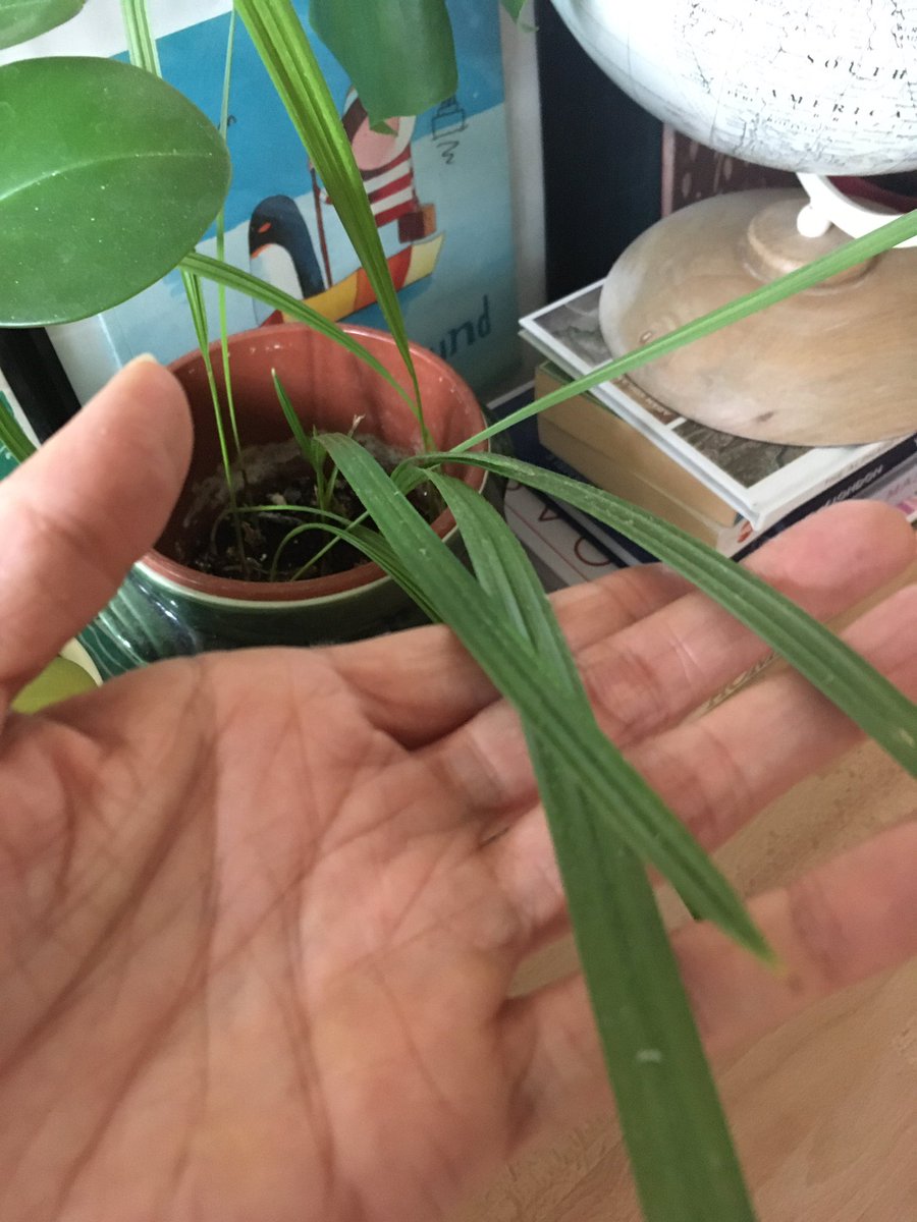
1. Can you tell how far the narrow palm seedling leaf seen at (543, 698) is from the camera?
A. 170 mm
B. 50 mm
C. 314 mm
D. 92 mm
C
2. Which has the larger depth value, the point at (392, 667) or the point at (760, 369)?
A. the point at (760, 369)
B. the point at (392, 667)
A
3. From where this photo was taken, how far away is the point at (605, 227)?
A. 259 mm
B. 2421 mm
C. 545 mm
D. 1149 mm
C
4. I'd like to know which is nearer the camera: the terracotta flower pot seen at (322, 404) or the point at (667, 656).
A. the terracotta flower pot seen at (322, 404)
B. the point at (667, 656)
B
